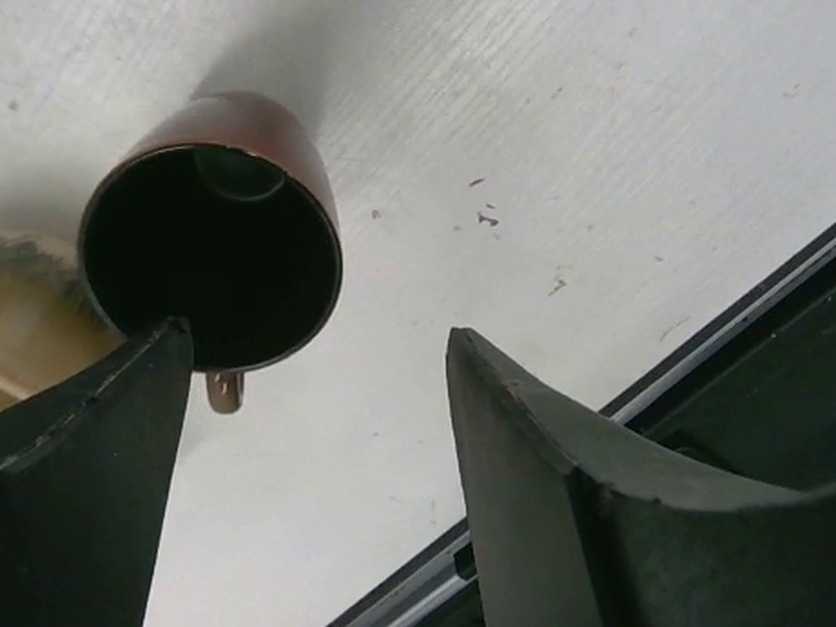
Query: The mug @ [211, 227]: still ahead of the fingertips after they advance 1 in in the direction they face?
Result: yes
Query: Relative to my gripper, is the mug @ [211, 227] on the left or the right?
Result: left
